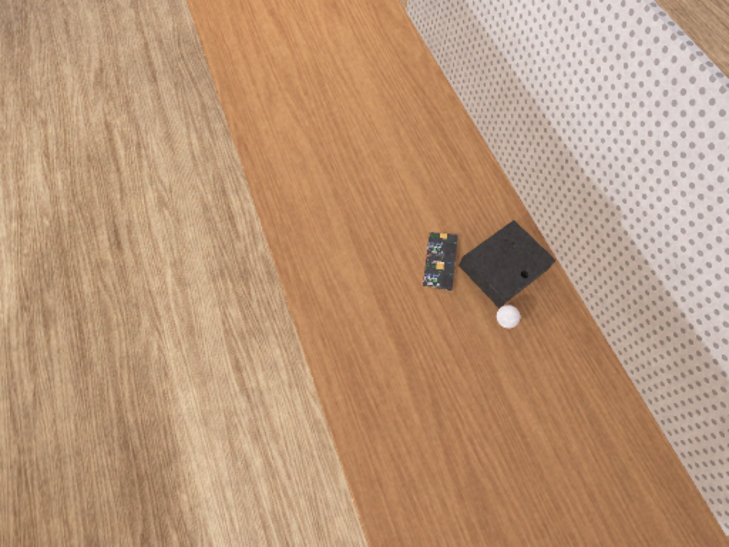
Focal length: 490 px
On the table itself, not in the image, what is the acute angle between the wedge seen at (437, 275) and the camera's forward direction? About 6 degrees
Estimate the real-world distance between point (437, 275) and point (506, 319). About 5.8 inches
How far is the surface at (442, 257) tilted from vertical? About 82 degrees
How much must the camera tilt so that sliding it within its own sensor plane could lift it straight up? About 64 degrees
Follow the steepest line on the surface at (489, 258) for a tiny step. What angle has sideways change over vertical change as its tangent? About 90 degrees
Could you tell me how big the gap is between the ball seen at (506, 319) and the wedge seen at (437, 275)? About 3.4 inches
